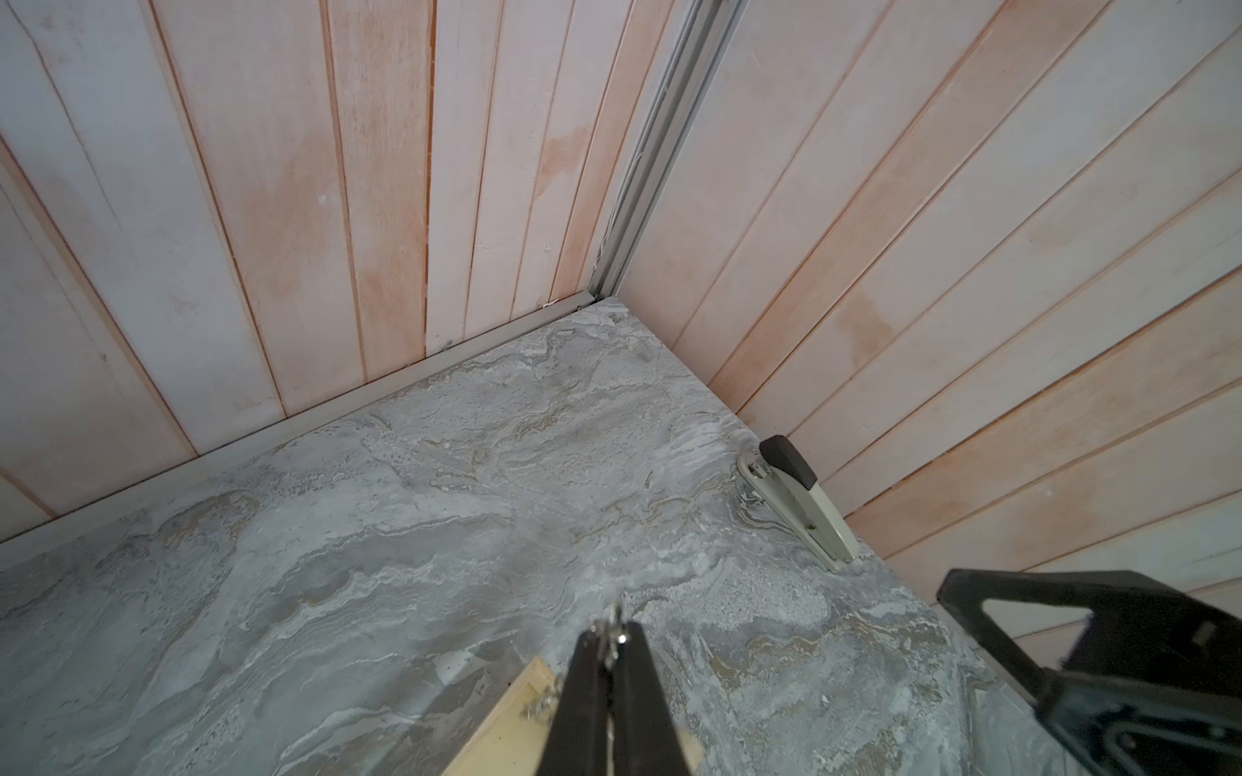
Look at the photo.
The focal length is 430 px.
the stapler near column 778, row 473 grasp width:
56 mm
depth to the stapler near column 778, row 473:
484 mm
